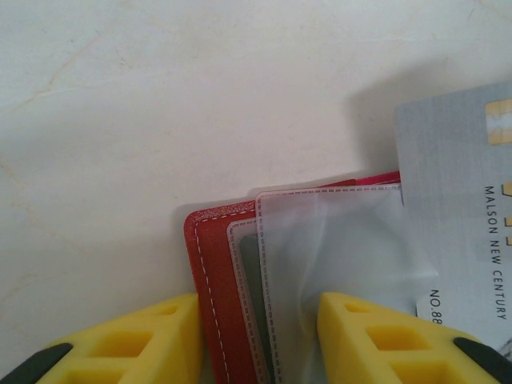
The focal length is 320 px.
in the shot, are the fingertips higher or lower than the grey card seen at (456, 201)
Lower.
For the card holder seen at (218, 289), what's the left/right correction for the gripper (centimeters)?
Left 1.2 cm.
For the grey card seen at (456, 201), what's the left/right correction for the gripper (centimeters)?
Right 5.5 cm.
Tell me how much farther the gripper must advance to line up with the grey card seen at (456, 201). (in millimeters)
10 mm.
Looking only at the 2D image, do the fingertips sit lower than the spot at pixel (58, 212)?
Yes.
